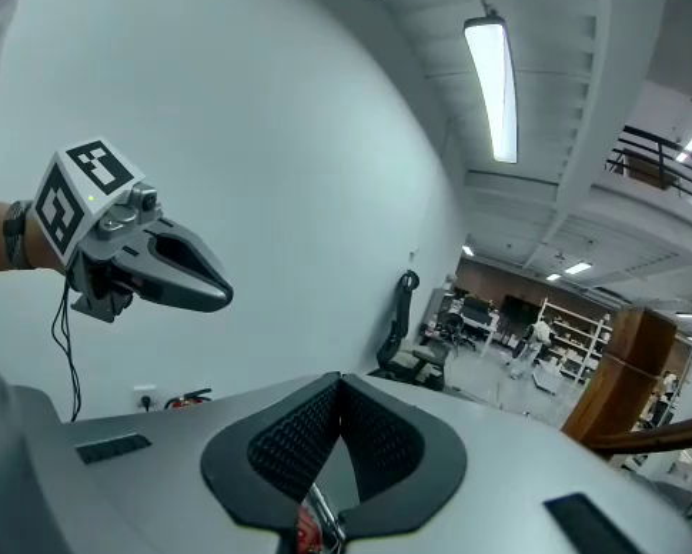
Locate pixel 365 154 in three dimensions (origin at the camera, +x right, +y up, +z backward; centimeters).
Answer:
(10.7, 63.8, -103.0)

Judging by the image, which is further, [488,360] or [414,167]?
[488,360]

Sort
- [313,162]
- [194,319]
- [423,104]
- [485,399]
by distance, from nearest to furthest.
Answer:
[194,319] < [313,162] < [423,104] < [485,399]

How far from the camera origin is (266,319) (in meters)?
0.934

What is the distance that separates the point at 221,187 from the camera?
2.024 ft

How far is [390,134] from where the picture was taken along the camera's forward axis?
3.643 feet

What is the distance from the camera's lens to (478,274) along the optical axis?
211.58 inches

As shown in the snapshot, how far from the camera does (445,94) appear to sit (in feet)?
4.254

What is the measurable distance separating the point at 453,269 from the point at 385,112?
104.96 inches

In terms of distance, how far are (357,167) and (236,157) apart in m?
0.613

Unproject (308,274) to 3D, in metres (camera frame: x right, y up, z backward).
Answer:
(-0.180, 0.010, -1.037)

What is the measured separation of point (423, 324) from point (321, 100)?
2651mm

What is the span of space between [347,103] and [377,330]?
63.63 inches

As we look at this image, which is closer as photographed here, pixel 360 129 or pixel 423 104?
pixel 360 129

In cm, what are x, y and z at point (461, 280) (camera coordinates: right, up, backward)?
(322.7, -11.9, -563.3)

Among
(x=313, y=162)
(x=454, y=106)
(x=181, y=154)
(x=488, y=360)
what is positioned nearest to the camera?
(x=181, y=154)

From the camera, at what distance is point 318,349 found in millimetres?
1296

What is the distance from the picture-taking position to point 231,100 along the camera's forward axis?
20.41 inches

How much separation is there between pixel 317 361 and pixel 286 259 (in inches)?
29.69

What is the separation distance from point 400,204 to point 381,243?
1.013 feet

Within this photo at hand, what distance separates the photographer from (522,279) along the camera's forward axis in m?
4.768

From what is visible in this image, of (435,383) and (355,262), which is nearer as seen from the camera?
(355,262)

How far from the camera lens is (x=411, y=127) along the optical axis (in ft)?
4.045
